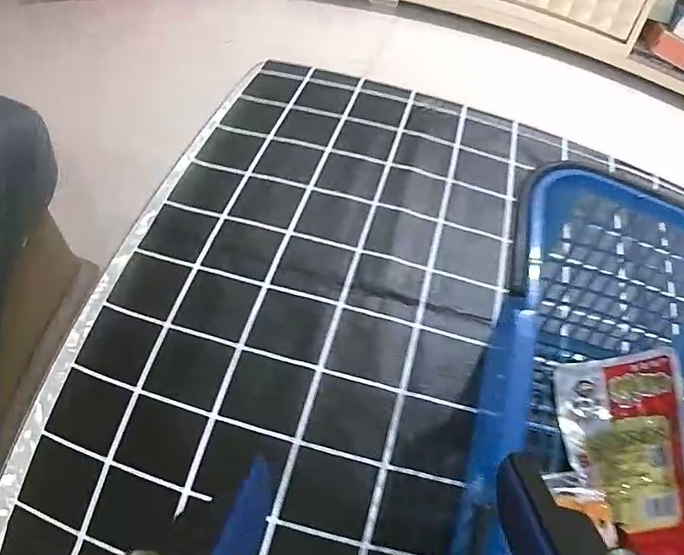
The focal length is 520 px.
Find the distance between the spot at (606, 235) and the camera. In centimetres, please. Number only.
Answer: 26.2
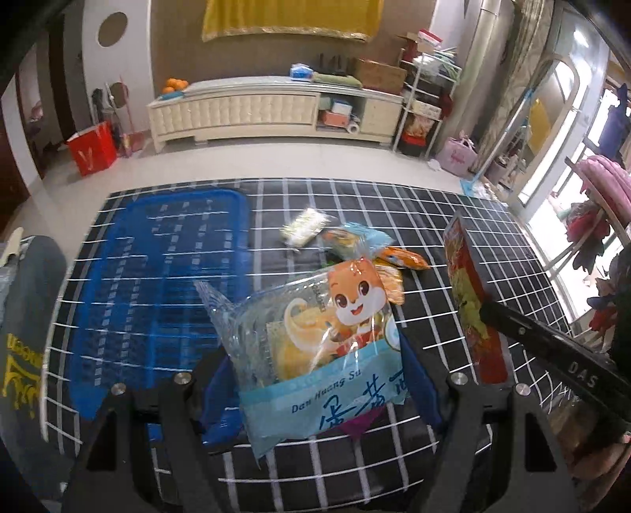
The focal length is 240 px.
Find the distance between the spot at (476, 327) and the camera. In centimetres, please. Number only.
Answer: 14.6
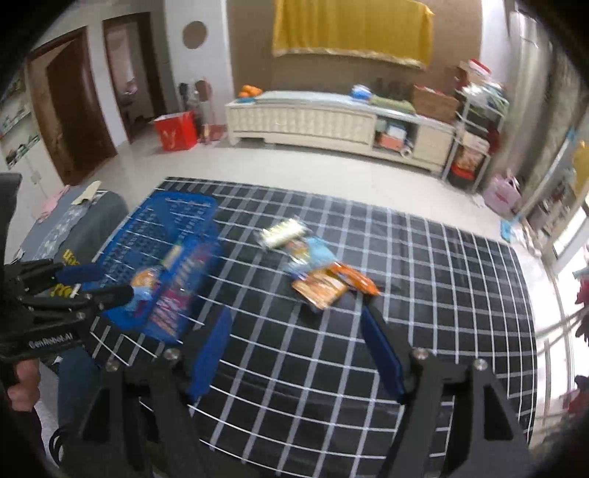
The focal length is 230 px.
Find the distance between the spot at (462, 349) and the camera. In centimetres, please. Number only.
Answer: 29.7
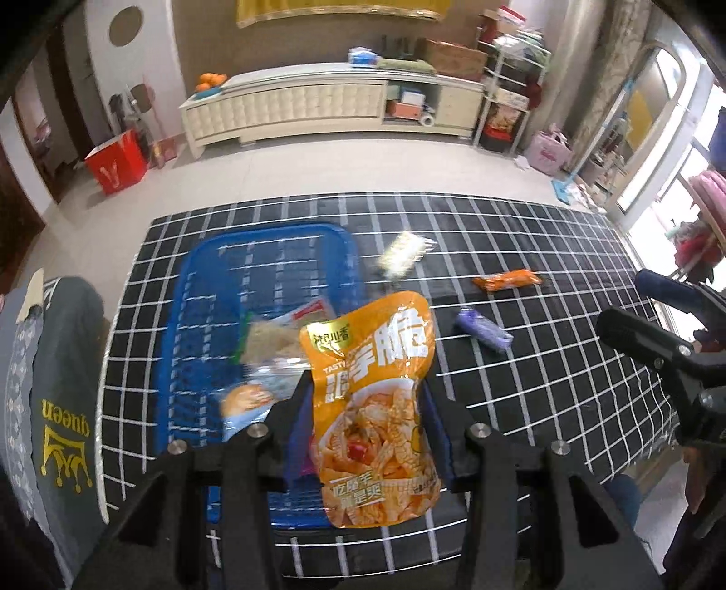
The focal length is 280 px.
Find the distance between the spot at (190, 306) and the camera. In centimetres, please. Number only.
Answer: 23.0
